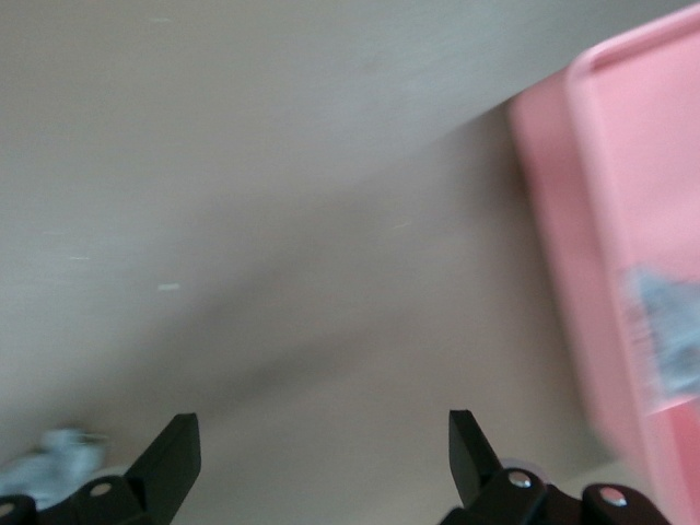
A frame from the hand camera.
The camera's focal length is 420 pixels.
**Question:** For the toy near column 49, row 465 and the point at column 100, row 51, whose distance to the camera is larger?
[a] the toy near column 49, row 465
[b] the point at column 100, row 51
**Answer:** a

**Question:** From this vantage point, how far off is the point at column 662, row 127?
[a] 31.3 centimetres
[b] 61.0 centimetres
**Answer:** a

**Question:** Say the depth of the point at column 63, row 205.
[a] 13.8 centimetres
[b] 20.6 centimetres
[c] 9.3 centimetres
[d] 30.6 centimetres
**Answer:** d

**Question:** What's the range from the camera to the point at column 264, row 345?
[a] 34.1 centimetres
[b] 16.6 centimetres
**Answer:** a

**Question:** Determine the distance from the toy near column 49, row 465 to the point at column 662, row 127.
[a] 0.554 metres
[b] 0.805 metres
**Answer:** a

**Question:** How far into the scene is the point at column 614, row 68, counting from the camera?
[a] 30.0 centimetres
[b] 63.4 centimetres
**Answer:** a

